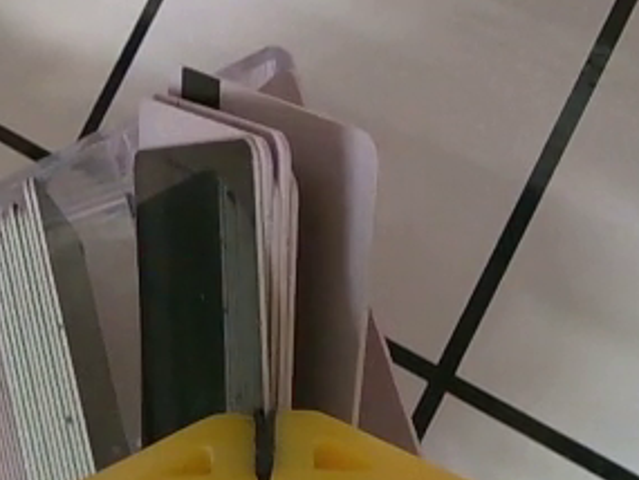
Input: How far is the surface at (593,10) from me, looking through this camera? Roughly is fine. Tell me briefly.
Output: Looking through the camera, the surface at (593,10) is about 19 centimeters away.
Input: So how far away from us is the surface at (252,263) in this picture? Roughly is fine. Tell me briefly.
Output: The range from the camera to the surface at (252,263) is 10 centimeters.
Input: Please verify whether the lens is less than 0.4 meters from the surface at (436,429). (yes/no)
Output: yes
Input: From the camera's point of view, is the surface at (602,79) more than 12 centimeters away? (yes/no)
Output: yes
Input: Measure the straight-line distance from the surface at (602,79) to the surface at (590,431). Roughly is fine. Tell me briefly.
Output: Straight-line distance, the surface at (602,79) to the surface at (590,431): 7 centimeters.
